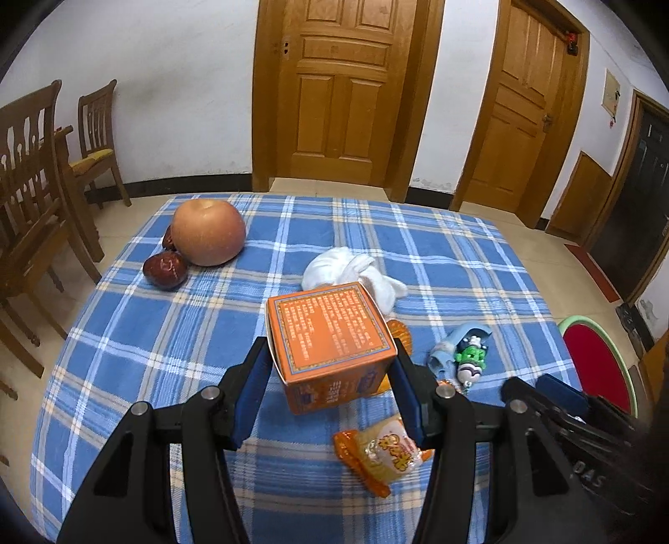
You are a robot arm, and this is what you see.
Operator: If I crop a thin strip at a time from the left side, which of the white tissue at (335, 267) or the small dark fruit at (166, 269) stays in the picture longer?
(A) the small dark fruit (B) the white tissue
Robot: B
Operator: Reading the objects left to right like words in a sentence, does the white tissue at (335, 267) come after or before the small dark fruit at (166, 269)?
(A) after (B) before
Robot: A
